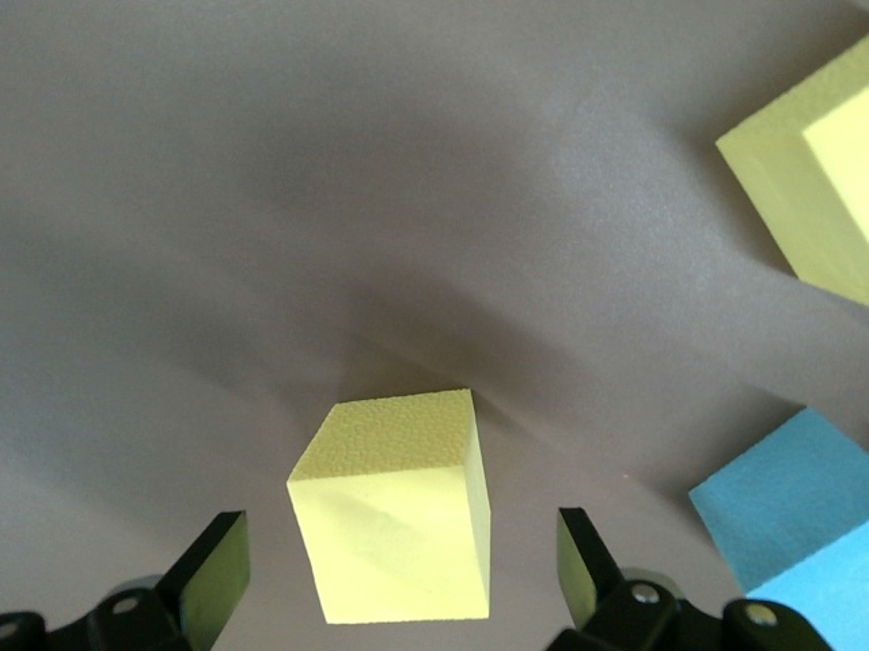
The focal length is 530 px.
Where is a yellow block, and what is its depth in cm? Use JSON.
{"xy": [387, 484], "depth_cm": 17.3}
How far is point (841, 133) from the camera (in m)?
0.13
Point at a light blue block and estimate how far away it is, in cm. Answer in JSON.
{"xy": [782, 509], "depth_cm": 17.9}
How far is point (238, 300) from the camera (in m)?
0.22
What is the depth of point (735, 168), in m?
0.18
